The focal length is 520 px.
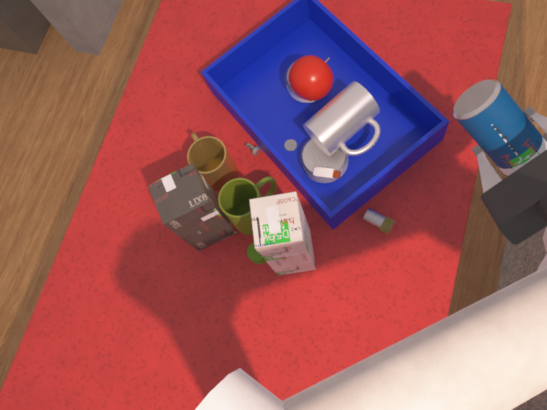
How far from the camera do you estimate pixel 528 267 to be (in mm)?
1270

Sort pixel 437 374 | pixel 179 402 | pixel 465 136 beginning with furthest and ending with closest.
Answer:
pixel 465 136
pixel 179 402
pixel 437 374

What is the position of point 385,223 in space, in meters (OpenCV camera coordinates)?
(0.192, 0.032, 0.890)

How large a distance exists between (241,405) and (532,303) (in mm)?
220

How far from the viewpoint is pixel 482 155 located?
26.11 inches

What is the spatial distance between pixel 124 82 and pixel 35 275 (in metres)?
0.79

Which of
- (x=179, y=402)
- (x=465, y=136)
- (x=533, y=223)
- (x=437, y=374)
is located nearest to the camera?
(x=437, y=374)

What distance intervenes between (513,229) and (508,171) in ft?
0.55

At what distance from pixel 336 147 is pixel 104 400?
1.943 feet

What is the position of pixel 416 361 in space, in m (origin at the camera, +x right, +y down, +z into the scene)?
(0.097, 0.107, 0.354)

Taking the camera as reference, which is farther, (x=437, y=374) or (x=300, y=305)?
(x=300, y=305)

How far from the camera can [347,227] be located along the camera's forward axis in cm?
92.5

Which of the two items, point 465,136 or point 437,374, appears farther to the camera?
point 465,136

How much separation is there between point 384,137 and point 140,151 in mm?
477

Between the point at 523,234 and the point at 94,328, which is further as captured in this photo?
the point at 94,328

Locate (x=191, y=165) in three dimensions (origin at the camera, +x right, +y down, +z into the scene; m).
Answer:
(-0.126, -0.062, 0.805)

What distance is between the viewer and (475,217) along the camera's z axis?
5.376ft

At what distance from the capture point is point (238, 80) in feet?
3.45

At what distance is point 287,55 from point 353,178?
296 mm

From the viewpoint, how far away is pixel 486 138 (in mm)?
655

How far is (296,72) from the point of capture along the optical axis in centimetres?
90.9

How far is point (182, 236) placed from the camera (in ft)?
2.81

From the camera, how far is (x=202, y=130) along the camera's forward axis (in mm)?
1032
